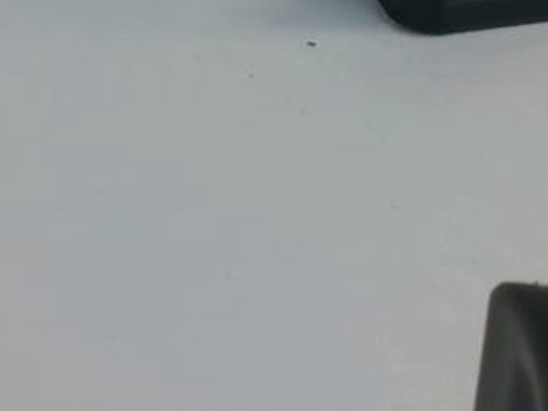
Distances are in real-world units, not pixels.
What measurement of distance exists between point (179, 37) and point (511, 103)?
0.410 feet

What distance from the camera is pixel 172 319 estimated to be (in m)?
0.291

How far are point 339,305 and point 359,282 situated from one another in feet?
0.036

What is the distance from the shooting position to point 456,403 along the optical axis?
0.271 m

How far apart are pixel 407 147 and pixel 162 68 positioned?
3.79 inches

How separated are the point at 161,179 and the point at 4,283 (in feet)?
0.211

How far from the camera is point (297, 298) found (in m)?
0.297

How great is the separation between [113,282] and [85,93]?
0.092 meters

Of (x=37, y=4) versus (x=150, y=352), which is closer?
(x=150, y=352)

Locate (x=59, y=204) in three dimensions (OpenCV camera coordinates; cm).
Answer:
(-6.8, 0.0, 32.3)

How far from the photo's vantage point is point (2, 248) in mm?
307

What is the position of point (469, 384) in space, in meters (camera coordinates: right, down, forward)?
(0.050, 0.046, 0.276)

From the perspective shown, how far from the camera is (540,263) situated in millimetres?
307

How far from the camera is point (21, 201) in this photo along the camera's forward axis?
1.059ft

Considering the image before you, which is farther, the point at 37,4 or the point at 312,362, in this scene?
the point at 37,4

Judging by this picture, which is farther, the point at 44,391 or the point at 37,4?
the point at 37,4

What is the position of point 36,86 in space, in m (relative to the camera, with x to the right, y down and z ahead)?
(-0.087, -0.043, 0.366)

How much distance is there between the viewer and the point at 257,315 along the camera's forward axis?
0.292 meters

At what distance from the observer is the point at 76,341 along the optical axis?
283 mm

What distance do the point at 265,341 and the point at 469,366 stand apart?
2.13 inches

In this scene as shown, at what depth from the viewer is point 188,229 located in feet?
1.039
